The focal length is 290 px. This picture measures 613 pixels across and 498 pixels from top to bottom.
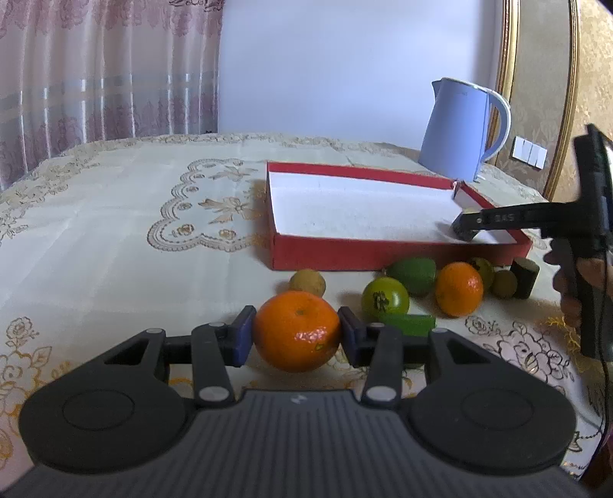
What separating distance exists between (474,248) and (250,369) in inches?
9.05

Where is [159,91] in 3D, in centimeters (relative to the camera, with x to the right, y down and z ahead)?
(-54.3, -59.5, 91.1)

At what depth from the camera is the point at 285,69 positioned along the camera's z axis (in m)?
1.105

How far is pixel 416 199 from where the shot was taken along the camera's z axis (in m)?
0.404

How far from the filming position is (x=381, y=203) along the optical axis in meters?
0.372

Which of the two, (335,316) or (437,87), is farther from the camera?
(437,87)

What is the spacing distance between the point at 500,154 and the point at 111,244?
1.245 m

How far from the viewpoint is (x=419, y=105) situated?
1.038 meters

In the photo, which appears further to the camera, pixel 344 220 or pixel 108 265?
pixel 344 220

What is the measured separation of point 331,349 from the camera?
0.123m

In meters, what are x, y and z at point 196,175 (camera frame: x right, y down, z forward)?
(-0.154, -0.102, 0.404)

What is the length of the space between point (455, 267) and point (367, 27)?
1178 mm

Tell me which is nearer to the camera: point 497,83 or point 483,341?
point 483,341

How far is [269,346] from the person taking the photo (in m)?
0.123

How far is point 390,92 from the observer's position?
104.9cm

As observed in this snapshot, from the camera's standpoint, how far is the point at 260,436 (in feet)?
0.154

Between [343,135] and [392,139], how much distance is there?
0.733ft

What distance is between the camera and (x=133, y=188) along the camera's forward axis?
348mm

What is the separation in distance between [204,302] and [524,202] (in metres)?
0.722

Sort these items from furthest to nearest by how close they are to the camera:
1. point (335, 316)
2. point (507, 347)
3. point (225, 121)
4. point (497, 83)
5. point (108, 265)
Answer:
point (225, 121)
point (497, 83)
point (108, 265)
point (507, 347)
point (335, 316)

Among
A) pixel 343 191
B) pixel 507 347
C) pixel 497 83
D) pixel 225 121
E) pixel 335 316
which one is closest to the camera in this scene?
pixel 335 316

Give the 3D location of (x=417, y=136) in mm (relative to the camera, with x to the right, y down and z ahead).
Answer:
(523, -466, 1120)

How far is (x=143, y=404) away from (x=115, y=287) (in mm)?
176
